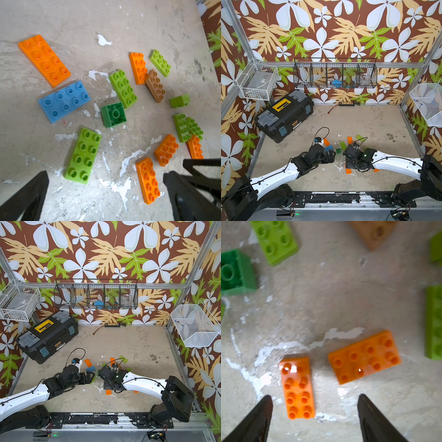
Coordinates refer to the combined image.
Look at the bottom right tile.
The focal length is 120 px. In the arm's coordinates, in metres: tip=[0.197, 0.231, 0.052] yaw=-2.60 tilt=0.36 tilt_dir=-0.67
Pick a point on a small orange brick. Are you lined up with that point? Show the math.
Small orange brick: pixel (298, 387)
Going straight down, the gripper lands at: (320, 373)
Error right in the image ≈ -0.021 m
Error up in the image ≈ -0.010 m
Image right, in the arm's axes = (cos(yaw), sin(yaw)) = (cos(-2.60), sin(-2.60)) = (-0.857, -0.516)
Image up, in the arm's axes = (-sin(yaw), cos(yaw)) = (0.516, -0.857)
Move = error right × image right + error up × image up = -0.021 × (-0.857, -0.516) + (-0.010) × (0.516, -0.857) = (0.013, 0.019) m
New position = tip + move = (0.197, 0.231) + (0.013, 0.019) = (0.210, 0.250) m
Length of the move = √(0.013² + 0.019²) = 0.023 m
Lined up (within 0.02 m)? 0.023 ≥ 0.02, so no
